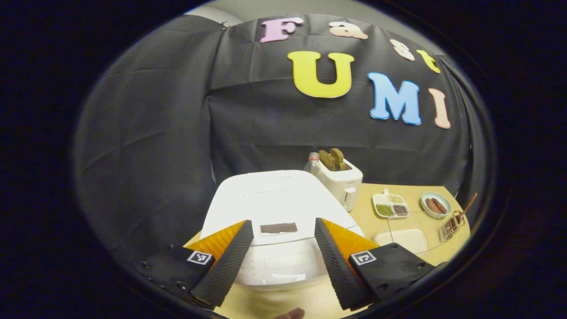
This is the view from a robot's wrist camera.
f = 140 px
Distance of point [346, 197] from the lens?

About 17.0 inches

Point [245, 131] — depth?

About 31.2 inches

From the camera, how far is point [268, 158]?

About 32.5 inches

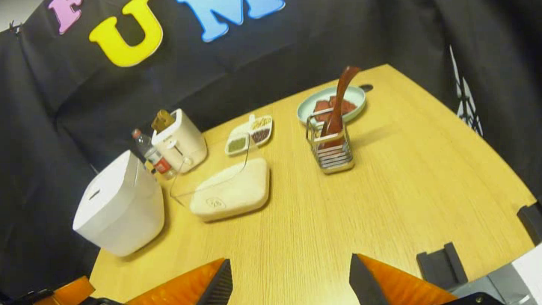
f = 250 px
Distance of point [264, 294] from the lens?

About 12.7 inches

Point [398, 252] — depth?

About 10.9 inches

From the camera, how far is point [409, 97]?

About 21.1 inches

